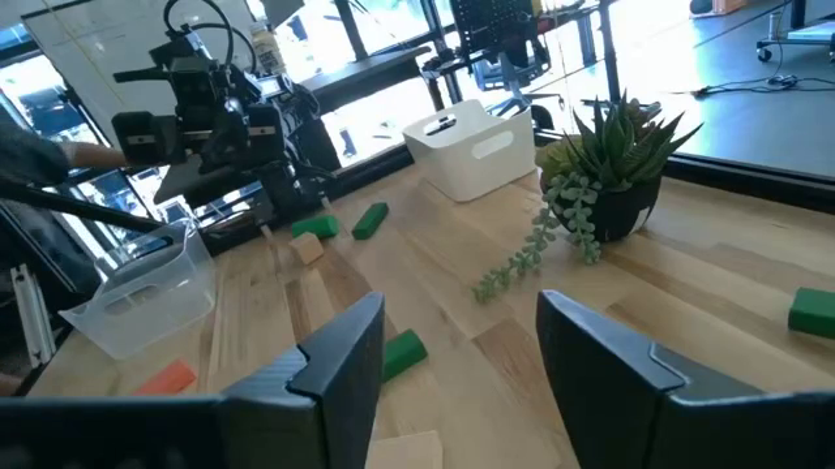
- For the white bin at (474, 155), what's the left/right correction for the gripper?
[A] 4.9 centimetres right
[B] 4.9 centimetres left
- A
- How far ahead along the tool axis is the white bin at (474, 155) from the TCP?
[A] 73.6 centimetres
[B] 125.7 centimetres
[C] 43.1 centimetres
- C
